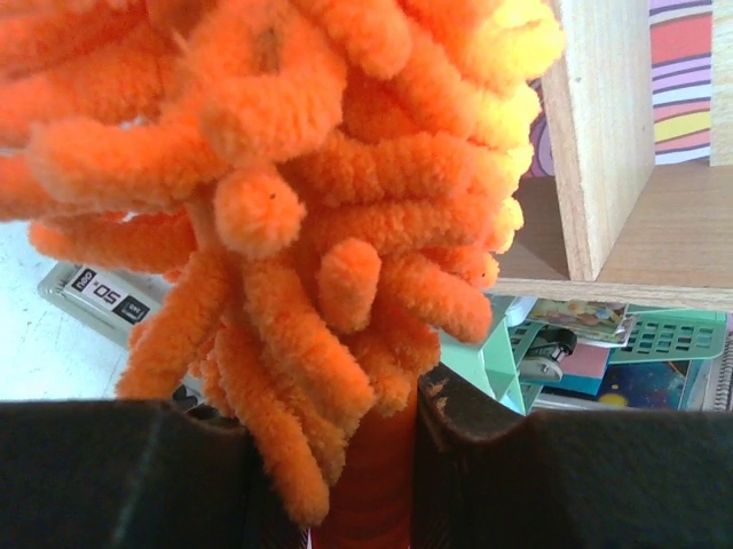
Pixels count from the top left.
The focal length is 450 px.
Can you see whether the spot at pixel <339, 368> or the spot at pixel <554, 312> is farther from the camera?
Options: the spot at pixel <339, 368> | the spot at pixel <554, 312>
the spot at pixel <554, 312>
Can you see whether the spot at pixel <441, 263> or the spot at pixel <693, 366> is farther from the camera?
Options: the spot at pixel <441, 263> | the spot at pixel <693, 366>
the spot at pixel <693, 366>
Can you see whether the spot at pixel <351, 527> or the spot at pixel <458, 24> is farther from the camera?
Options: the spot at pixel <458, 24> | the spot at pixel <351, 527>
the spot at pixel <351, 527>
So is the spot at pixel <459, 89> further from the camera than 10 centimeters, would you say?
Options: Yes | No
No
